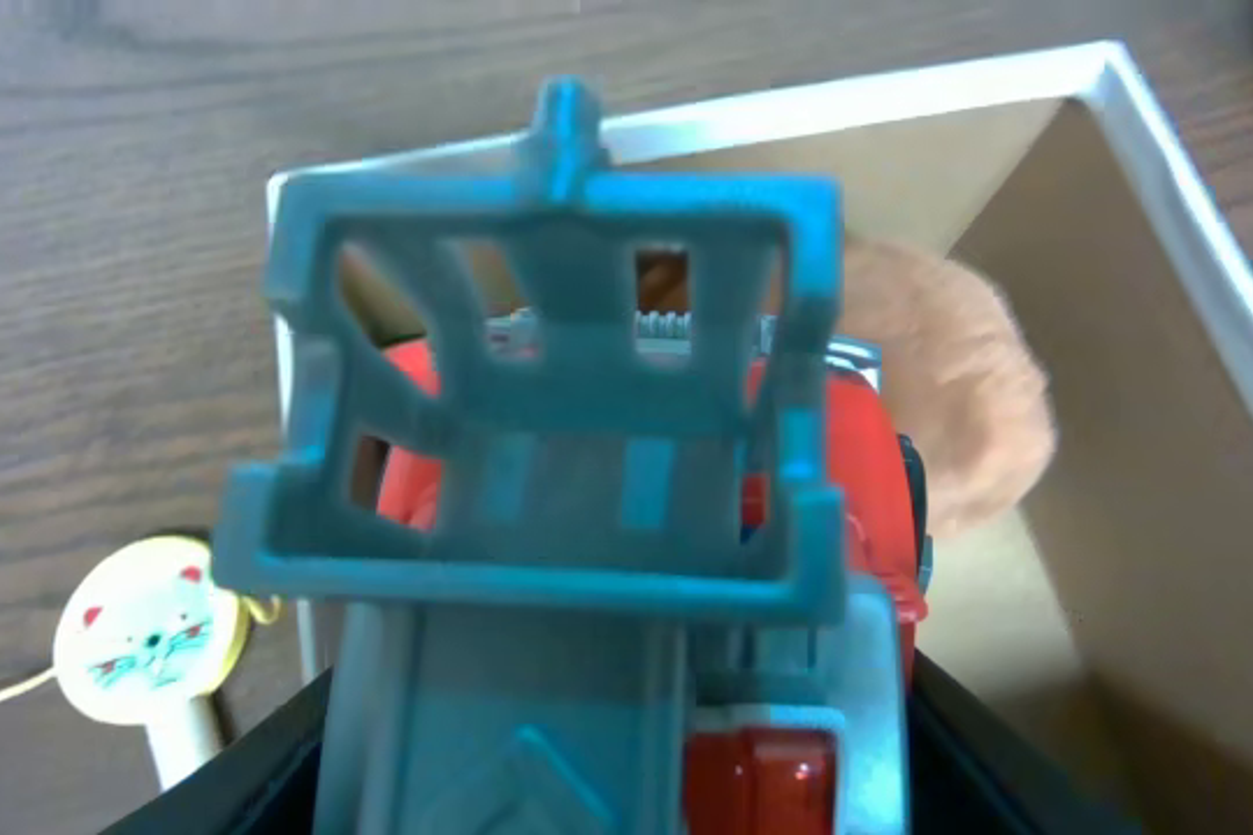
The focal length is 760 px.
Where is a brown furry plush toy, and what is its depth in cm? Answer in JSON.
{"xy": [924, 309], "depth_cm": 15.8}
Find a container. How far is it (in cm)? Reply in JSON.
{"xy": [1149, 604], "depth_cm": 18.7}
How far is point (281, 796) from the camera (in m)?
0.065
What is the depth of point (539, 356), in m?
0.071
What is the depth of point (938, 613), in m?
0.223
